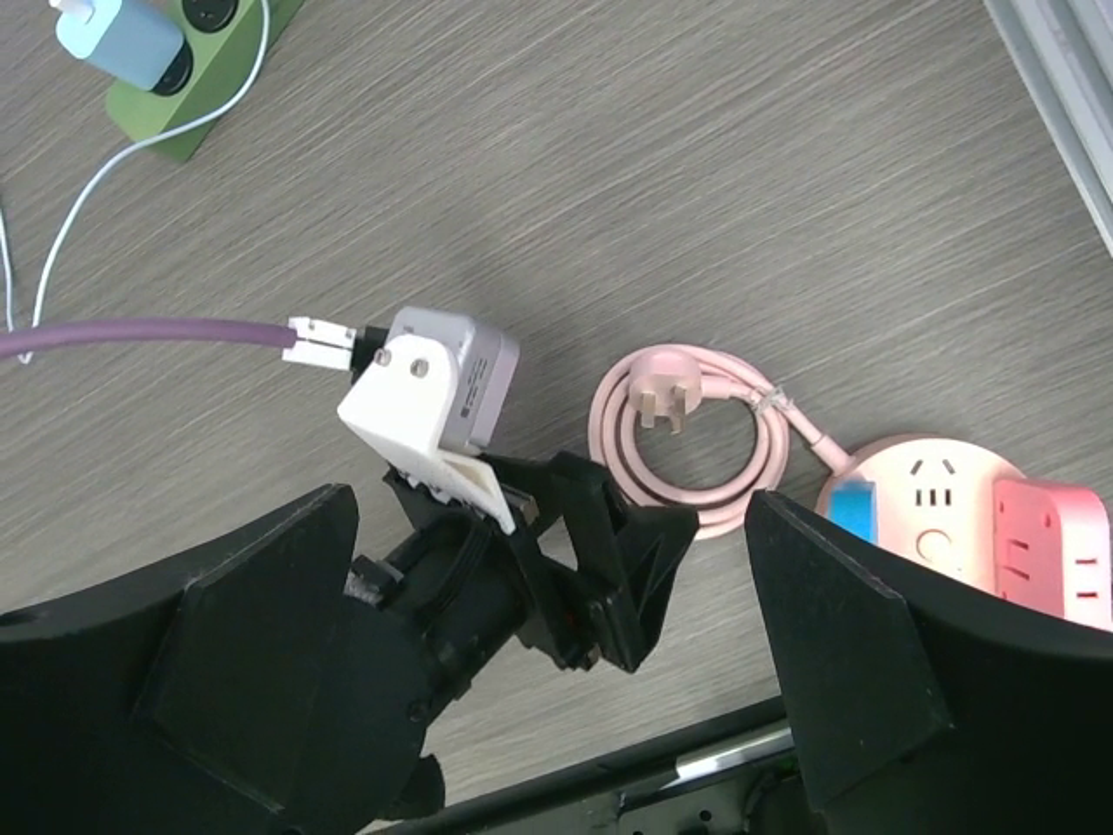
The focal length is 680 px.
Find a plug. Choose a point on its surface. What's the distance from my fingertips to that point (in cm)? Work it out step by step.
Where the fingertips would meet: pixel (546, 499), depth: about 14.9 cm
Plug: pixel (666, 378), depth: about 33.1 cm
Forward = object depth - fingertip depth = 33.1 - 14.9 = 18.2 cm
Right of the fingertips: about 5.5 cm
Down from the fingertips: about -3.7 cm
Distance = sqrt(forward^2 + right^2 + down^2) = sqrt(18.2^2 + 5.5^2 + (-3.7)^2) = 19.4 cm
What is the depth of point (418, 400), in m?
0.210
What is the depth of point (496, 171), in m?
0.379
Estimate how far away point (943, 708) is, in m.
0.073
